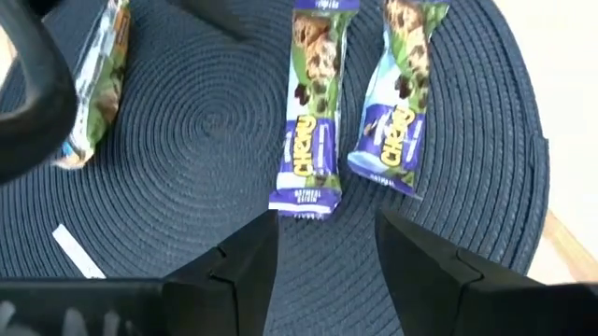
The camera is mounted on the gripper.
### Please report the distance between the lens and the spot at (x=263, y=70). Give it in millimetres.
~202 millimeters.

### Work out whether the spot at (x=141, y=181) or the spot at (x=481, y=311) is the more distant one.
The spot at (x=141, y=181).

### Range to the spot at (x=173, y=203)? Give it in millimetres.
~193 millimeters.

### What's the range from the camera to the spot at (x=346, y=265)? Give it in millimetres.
~167 millimeters.

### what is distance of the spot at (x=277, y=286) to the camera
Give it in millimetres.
~171 millimeters.

